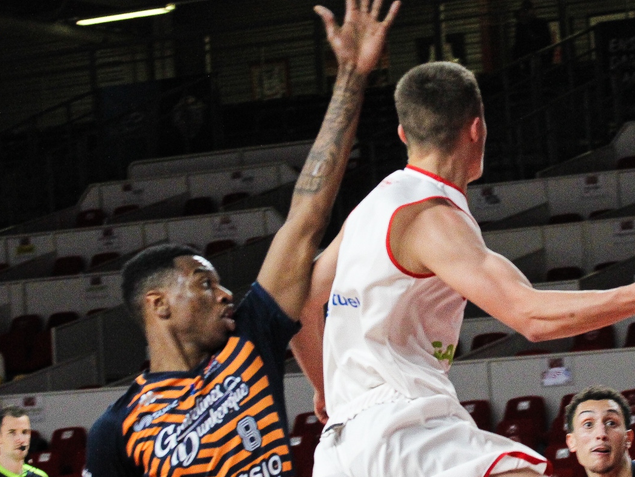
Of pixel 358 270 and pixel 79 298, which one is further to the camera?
pixel 79 298

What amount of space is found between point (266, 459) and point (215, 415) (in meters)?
0.16

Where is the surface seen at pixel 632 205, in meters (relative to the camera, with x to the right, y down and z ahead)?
(3.32, -0.34, 15.87)

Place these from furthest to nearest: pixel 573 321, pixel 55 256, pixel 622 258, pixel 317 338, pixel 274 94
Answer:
pixel 274 94, pixel 55 256, pixel 622 258, pixel 317 338, pixel 573 321

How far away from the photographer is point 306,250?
370 cm

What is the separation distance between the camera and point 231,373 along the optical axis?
3.58 metres

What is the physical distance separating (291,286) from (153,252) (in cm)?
35

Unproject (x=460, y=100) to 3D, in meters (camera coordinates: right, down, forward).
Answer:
(0.36, -0.35, 3.86)

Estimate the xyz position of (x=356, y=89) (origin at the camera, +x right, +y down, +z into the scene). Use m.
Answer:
(0.10, -0.38, 3.86)

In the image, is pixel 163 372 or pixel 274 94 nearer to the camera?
pixel 163 372

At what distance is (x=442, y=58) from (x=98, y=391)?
414 inches

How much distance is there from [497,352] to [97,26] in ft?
53.2

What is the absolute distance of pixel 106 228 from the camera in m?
18.0

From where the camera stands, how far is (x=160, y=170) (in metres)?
20.5

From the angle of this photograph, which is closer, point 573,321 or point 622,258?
point 573,321

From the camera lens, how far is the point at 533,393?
12093mm

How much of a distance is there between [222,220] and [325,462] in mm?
13529

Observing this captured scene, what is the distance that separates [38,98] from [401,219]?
2423 centimetres

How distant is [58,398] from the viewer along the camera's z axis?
13.8 meters

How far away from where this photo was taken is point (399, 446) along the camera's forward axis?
3.71 m

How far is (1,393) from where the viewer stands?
14.5 meters

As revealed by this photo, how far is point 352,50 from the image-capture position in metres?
3.84

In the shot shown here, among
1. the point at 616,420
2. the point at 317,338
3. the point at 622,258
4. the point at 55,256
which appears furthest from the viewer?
the point at 55,256
